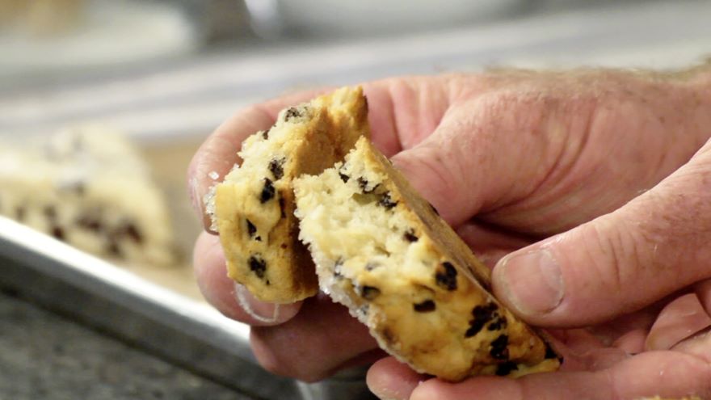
Measured from the camera, the spot at pixel (461, 203) is 43.1 centimeters away.
The scone at (408, 274) sits 34.3 centimeters from the camera.
The z-distance from the camera to the spot at pixel (418, 333) is 34.8 centimeters.
The distance from the camera to the spot at pixel (703, 226) is 38.7 centimeters.
From the viewpoint of this photo, the spot at pixel (577, 290) is 37.2 centimeters away.
